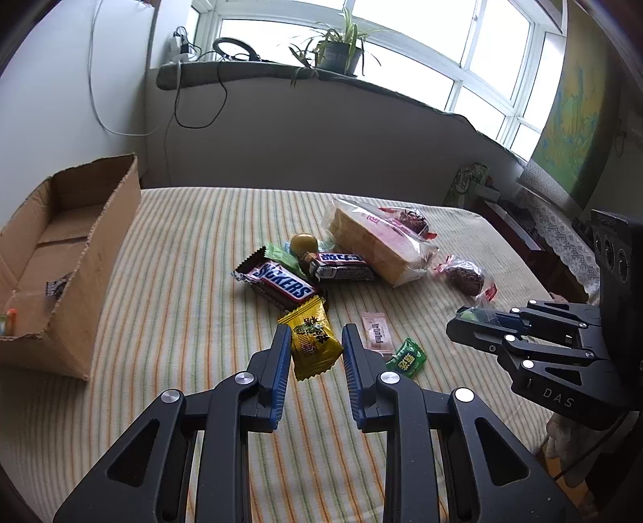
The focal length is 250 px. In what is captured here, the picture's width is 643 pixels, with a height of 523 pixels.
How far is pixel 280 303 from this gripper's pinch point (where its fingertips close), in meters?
0.068

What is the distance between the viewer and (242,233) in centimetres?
25.2

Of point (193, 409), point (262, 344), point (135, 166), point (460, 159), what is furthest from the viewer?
point (460, 159)

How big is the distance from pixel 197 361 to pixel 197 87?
0.663 meters

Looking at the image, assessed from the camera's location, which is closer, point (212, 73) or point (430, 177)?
point (212, 73)

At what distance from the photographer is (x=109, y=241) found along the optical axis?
0.161m

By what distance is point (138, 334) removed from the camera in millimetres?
144

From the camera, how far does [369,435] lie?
132 mm

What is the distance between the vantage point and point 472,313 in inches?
6.03

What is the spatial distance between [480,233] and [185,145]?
0.746 meters

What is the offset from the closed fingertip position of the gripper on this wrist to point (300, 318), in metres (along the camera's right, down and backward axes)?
(-0.008, -0.007, -0.001)

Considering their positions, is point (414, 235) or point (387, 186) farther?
point (387, 186)

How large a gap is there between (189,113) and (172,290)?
0.581m

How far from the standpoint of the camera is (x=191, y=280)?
0.636ft

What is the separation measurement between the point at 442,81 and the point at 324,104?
1295 millimetres

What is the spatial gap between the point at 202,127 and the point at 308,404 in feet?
2.227

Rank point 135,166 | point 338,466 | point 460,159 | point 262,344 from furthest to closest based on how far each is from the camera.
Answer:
point 460,159 > point 135,166 > point 262,344 > point 338,466

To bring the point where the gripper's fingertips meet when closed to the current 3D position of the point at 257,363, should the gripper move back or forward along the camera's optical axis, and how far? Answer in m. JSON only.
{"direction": "back", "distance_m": 0.041}

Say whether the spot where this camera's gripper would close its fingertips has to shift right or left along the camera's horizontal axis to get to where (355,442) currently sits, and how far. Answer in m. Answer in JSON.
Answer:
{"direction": "right", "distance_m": 0.025}

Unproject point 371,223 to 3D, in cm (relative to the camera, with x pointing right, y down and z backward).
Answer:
(5.4, -4.3, -23.7)

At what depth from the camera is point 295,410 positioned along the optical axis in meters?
0.137

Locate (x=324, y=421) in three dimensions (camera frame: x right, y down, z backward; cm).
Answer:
(0.5, 9.8, -13.6)

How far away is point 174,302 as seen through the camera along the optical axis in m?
0.174

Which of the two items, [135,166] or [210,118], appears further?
[210,118]

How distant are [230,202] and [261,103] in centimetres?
43.3

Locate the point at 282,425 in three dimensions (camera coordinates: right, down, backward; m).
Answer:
(-0.021, 0.096, -0.129)

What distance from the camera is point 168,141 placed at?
536mm
